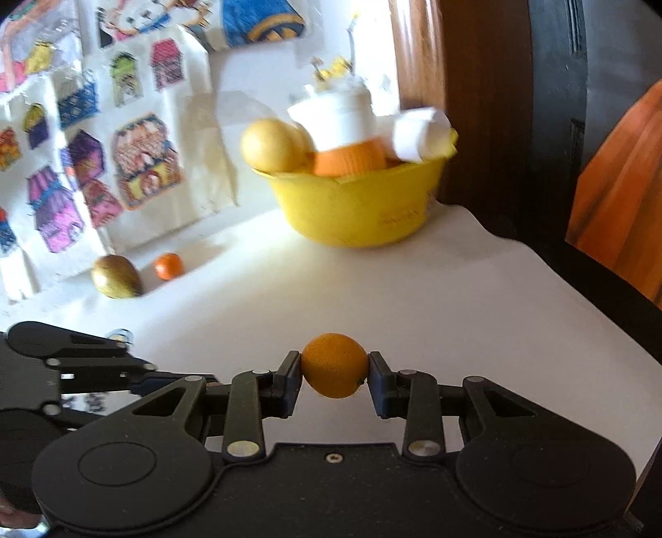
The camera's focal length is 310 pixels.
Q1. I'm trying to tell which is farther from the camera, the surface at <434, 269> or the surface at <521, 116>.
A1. The surface at <521, 116>.

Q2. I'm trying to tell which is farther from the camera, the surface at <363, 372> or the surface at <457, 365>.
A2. The surface at <457, 365>.

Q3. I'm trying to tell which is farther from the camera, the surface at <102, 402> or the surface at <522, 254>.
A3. The surface at <522, 254>.

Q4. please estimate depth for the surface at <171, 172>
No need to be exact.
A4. 32 centimeters.

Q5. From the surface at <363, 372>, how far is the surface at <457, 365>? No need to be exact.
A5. 10 centimeters.

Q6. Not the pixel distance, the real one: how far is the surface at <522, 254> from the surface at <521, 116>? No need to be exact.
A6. 26 centimeters.

